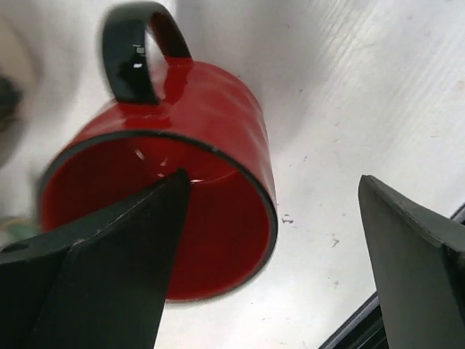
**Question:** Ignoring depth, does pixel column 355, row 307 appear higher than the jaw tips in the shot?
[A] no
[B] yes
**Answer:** A

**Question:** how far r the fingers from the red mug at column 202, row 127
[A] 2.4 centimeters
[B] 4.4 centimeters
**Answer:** B

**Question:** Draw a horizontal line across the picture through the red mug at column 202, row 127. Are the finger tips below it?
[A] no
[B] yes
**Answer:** B

